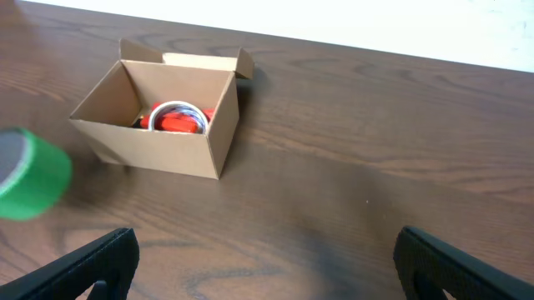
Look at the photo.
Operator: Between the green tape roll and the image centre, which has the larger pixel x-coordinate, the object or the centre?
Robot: the centre
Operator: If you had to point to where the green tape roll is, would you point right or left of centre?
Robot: left
